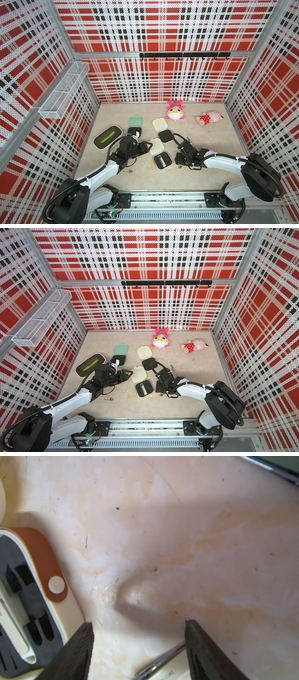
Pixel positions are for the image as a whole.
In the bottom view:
How much distance separates the camera from the cream clipper @ <164, 669>? Give it in cm. Spell it out.
Answer:
Eleven centimetres.
Determine the vertical component, in the gripper camera image, of the cream clipper @ <164, 669>'s offset from the gripper's pointing line. Give it in cm. Spell it out.
Answer:
Down: three centimetres.
Left of the end effector or right of it, where's the cream clipper @ <164, 669>?
Answer:
Right.
